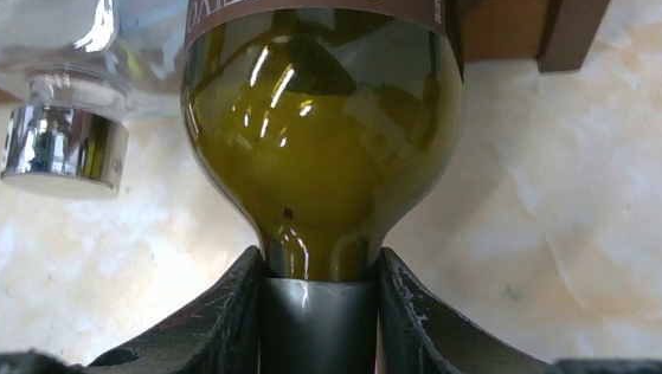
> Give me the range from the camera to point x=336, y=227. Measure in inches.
4.5 inches or so.
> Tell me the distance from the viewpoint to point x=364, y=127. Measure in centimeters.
It's roughly 10.5 centimeters from the lens.
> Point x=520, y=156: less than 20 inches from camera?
Yes.
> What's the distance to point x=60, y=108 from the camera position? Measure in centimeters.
Roughly 15.2 centimeters.
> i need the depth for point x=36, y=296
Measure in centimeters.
Maybe 22.5 centimeters.
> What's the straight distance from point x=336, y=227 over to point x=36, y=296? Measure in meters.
roughly 0.176 meters
